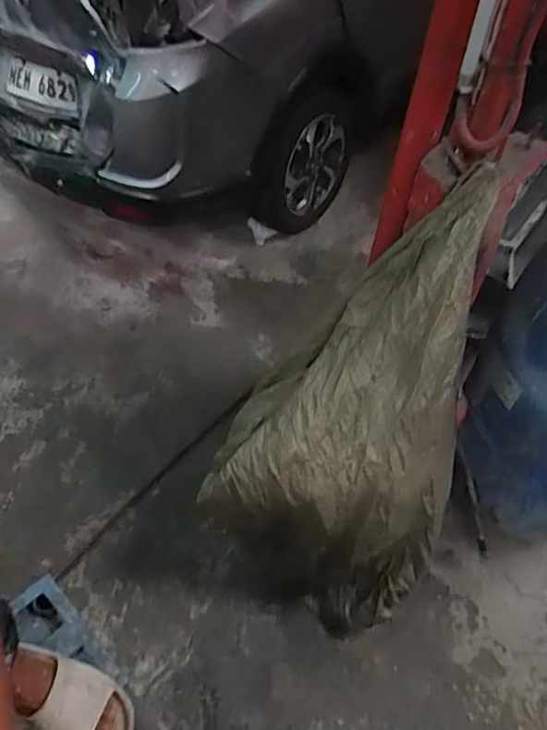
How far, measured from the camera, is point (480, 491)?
1337 mm

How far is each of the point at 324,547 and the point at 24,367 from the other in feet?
4.51

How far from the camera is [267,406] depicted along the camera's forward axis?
1.36 meters

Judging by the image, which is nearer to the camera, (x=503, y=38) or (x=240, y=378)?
(x=503, y=38)

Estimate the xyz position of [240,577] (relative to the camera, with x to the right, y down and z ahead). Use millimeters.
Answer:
(-90, 584, 1515)

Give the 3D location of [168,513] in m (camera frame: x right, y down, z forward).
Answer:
(-0.311, 0.440, 1.634)

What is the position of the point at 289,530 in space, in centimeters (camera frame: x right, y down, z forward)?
(3.7, 38.1, 126.2)

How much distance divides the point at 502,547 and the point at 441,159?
3.469ft

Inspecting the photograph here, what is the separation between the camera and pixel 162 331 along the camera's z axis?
83.82 inches

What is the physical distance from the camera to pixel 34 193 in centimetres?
259.0

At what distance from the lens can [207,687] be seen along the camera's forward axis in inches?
53.24

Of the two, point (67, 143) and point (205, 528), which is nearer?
point (205, 528)

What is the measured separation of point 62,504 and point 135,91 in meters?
1.25

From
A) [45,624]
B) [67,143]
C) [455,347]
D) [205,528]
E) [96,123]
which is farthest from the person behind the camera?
[67,143]

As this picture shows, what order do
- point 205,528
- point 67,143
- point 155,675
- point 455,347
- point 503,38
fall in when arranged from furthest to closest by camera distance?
point 67,143, point 205,528, point 155,675, point 455,347, point 503,38

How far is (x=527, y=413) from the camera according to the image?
45.35 inches

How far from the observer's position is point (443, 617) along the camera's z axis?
1440 millimetres

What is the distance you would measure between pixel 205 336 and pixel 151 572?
0.90 metres

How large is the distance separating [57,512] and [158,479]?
30.5 cm

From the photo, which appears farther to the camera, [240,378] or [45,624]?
[240,378]

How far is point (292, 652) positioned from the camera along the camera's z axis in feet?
4.58

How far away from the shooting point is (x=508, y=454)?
1.21 metres

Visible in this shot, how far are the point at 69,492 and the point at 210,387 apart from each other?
574mm
